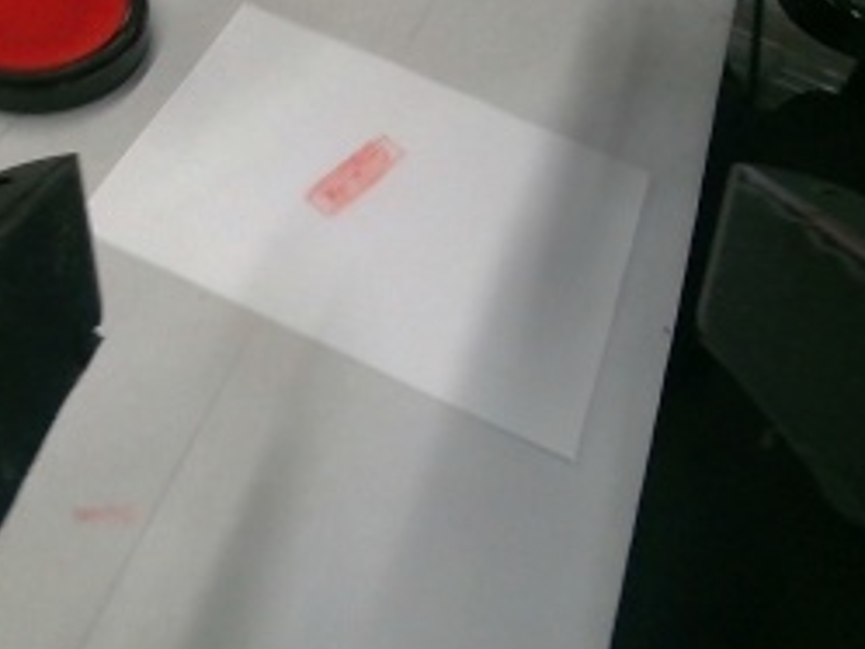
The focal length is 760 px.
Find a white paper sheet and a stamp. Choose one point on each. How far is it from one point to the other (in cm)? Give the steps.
White paper sheet: at (328, 189), depth ≈ 22.5 cm
Stamp: at (373, 157), depth ≈ 23.3 cm
Difference in the image plane ≈ 1.7 cm
Depth difference = 23.3 − 22.5 = 0.8 cm
Distance = √(difference in the image plane² + depth difference²) = √(1.7² + 0.8²) = 1.9 cm
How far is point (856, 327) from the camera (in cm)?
7.1
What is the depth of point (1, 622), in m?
0.16
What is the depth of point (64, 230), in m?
0.10
